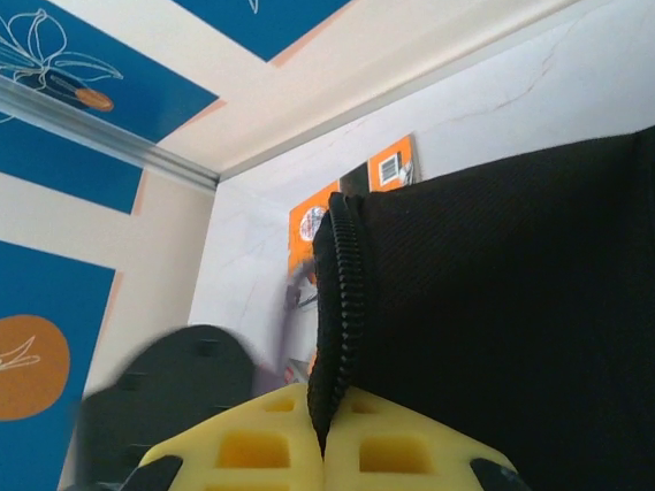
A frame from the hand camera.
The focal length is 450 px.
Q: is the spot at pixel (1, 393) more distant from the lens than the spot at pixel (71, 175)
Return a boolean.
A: False
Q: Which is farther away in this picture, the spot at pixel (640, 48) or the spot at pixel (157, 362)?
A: the spot at pixel (640, 48)
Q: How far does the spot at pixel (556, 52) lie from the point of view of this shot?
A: About 16.8 inches.
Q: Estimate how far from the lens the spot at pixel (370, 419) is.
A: 2.9 inches.
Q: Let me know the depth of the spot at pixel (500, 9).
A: 18.2 inches, roughly.
